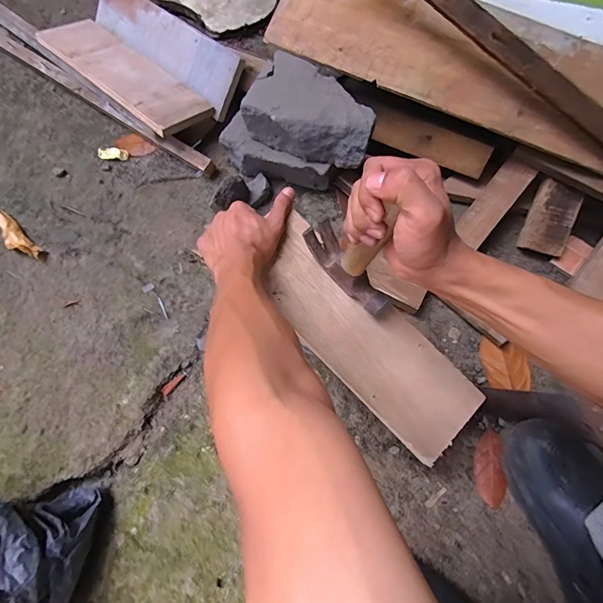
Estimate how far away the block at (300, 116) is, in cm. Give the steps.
Endpoints: (250, 87), (367, 145)
True size ≈ 20.7 cm
Size in pixels = √((367 - 250)² + (145 - 87)²) = 131 px
Focal length ≈ 400 px
Depth = focal length · true size / size in pixels = 400 · 20.7 / 131 = 63.2 cm
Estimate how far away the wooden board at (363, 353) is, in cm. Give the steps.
Endpoints: (277, 255), (457, 433)
True size ≈ 31.2 cm
Size in pixels = √((457 - 277)² + (433 - 255)²) = 253 px
Depth = focal length · true size / size in pixels = 400 · 31.2 / 253 = 49.3 cm
